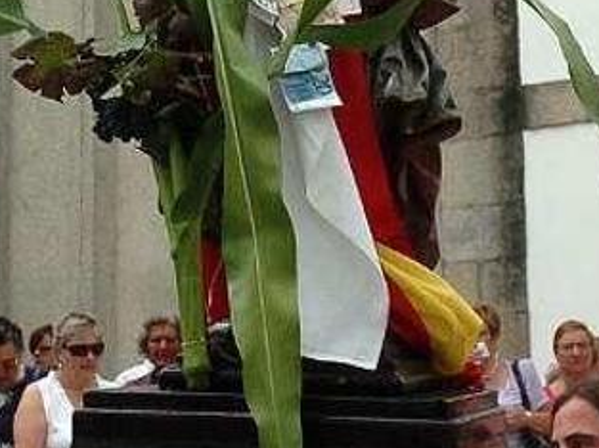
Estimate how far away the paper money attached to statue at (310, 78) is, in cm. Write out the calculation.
Endpoints: (310, 43), (310, 112)
Actual span ≈ 10.8 cm
Span in the image = 112 - 43 = 69 px
Focal length ≈ 1750 px
Depth = focal length × actual span / span in the image = 1750 × 10.8 / 69 = 273.9 cm
